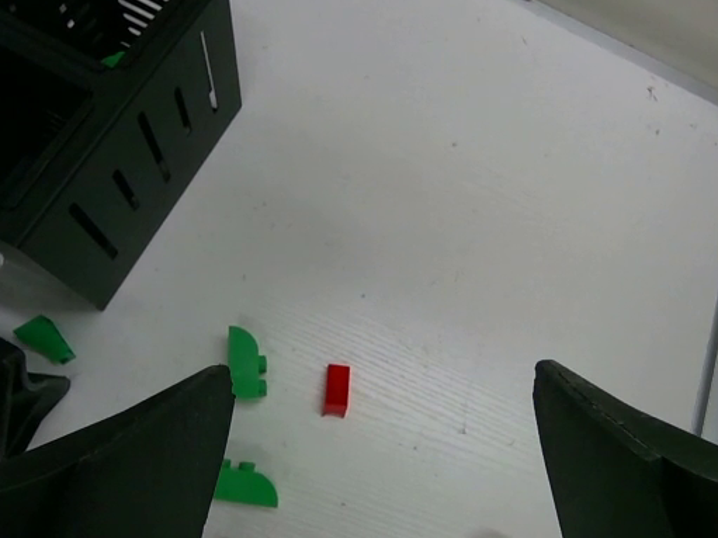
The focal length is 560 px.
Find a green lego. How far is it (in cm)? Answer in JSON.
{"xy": [240, 485], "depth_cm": 33.7}
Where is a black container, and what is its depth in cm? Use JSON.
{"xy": [94, 84], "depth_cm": 28.0}
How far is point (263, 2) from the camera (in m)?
0.463
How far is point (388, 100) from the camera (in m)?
0.462
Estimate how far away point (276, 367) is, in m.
0.389
